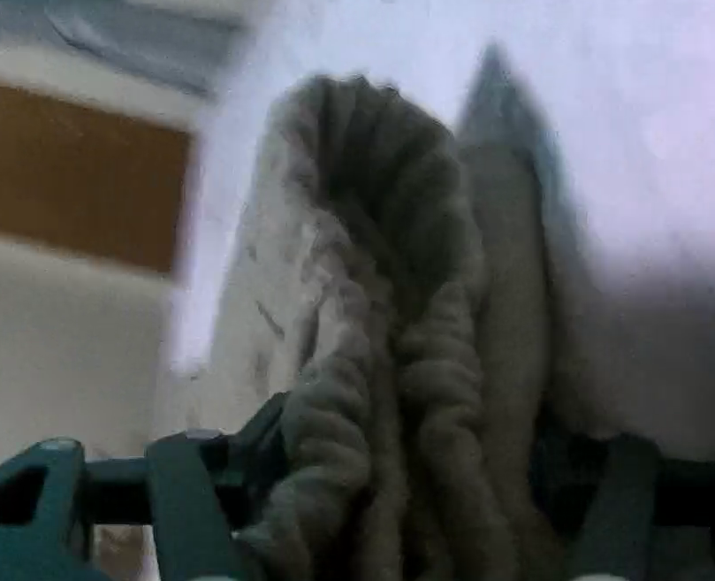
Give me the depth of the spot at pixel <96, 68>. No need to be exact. Roughly 1.7 m from the viewpoint.
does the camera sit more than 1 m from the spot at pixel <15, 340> yes
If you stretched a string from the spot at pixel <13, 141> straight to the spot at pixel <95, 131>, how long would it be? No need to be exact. It's about 0.3 m.
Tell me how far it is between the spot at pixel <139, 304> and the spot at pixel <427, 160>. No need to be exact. I'd say 2.6 m.
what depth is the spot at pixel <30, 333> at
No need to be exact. Somewhere near 2.3 m.
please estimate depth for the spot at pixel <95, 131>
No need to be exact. Close to 1.9 m.
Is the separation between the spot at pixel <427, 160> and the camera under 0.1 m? no
